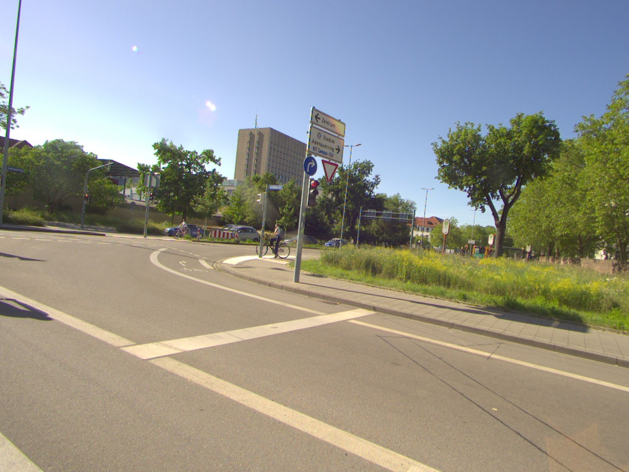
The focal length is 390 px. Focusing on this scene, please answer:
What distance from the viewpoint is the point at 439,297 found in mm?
11619

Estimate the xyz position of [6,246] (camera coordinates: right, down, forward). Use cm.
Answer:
(-1020, 35, 1364)

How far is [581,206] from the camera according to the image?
121 feet

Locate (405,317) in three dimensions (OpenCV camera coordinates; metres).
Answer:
(2.17, 1.86, 9.05)

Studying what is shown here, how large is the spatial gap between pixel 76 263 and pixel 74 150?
36.9 meters

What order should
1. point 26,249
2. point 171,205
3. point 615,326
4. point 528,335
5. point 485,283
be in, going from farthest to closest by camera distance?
1. point 171,205
2. point 26,249
3. point 485,283
4. point 615,326
5. point 528,335

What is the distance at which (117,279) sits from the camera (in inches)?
386

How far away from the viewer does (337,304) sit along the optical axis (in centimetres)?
992

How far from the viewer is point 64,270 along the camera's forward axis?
10190 mm

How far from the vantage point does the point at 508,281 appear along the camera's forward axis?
12373 millimetres

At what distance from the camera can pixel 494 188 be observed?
23.6 metres

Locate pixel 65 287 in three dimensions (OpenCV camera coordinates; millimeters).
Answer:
(-4963, 991, 8093)

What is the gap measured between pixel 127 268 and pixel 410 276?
30.6ft

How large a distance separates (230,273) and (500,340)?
350 inches

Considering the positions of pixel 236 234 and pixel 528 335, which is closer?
pixel 528 335

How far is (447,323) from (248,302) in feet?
14.7

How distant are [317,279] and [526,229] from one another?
5030 centimetres

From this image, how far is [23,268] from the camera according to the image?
31.6ft

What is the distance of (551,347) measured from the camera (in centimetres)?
729

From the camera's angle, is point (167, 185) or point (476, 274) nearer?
point (476, 274)

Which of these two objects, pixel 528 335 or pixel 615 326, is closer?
pixel 528 335

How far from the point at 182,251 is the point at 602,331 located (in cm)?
1632

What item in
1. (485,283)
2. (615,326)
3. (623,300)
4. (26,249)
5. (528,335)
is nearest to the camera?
(528,335)
